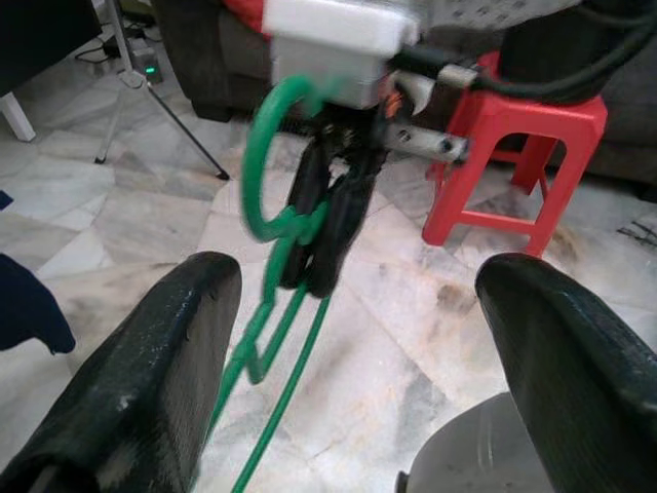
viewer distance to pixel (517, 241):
120.3 cm.
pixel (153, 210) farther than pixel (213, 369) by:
111.8 cm.
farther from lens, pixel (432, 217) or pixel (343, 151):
Pixel (432, 217).
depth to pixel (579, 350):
6.5 cm.
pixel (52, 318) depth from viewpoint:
73.5 cm.
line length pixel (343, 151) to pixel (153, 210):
112.8 cm.
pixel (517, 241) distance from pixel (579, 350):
124.2 cm.
